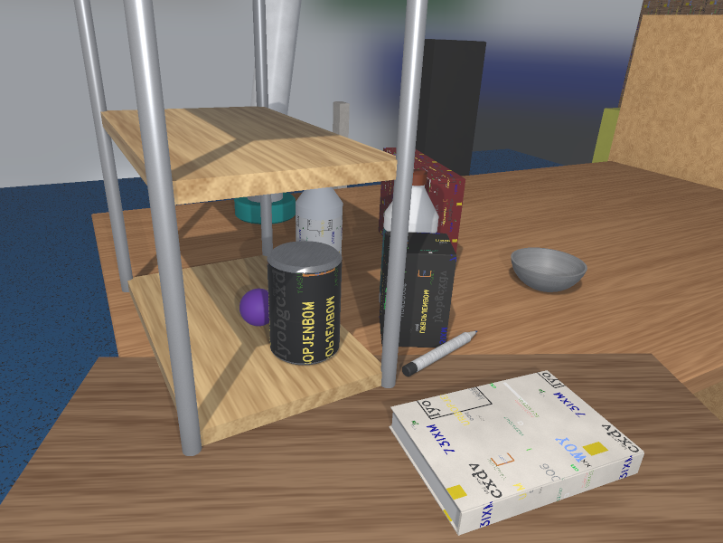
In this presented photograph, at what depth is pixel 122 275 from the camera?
2.244ft

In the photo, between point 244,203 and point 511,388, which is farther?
point 244,203

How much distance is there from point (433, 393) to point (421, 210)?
22.0 cm

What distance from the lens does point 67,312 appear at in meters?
2.45

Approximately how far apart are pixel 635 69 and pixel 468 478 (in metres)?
1.49

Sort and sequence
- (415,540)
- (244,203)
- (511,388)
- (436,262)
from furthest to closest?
(244,203) > (436,262) > (511,388) > (415,540)

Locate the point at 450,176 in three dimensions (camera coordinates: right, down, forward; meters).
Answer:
(0.124, -0.133, 0.727)

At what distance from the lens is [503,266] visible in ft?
2.71

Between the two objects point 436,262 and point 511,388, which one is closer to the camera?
point 511,388

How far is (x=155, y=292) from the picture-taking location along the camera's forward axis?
0.66 metres

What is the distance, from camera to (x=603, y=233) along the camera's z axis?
989mm

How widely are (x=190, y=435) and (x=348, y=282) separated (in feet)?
1.20

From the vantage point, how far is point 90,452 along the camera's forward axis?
0.44 metres

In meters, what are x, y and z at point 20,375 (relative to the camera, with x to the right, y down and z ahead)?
(-1.314, 0.399, 2.012)

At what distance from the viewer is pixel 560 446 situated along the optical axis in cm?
43.3

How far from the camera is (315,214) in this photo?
720mm

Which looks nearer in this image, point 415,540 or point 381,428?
point 415,540

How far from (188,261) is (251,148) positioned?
388 millimetres

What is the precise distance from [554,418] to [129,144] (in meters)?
0.44

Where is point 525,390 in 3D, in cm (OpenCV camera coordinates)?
(15.7, 11.4, 50.0)

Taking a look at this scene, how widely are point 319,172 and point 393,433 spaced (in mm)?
240

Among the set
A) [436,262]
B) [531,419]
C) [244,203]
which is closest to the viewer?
[531,419]

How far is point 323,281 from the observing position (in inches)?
19.54
